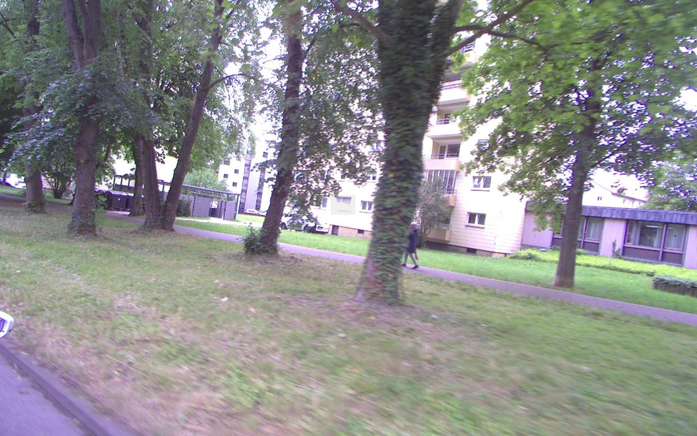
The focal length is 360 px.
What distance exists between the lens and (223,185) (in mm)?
43247

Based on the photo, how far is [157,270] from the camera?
713 centimetres

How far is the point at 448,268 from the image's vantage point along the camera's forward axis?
15270mm

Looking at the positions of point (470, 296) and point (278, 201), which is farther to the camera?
point (278, 201)

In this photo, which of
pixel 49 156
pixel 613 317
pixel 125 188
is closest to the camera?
pixel 613 317

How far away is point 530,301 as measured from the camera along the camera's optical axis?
923cm

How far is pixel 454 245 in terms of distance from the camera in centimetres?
2720

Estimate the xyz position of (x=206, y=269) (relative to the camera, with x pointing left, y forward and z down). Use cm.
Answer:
(330, 825, 93)

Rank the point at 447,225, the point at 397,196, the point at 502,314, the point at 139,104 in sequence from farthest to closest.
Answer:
1. the point at 447,225
2. the point at 139,104
3. the point at 502,314
4. the point at 397,196

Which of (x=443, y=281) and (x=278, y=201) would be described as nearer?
(x=443, y=281)

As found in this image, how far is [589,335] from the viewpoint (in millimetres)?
6402

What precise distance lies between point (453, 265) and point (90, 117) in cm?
1476

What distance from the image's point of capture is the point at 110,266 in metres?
7.26

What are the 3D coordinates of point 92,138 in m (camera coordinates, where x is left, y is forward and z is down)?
(7.26, 10.08, -2.42)

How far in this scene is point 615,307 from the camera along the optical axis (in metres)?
10.0

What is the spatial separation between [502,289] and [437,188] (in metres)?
15.4

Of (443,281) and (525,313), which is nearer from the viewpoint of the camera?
(525,313)

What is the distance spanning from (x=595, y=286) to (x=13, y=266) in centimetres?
1772

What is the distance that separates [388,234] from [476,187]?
902 inches

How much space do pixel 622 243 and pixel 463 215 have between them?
1049 centimetres

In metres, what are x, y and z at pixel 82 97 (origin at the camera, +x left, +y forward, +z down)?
(7.39, 9.92, -3.46)

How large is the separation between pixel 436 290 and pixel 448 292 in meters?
0.32

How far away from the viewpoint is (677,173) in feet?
143
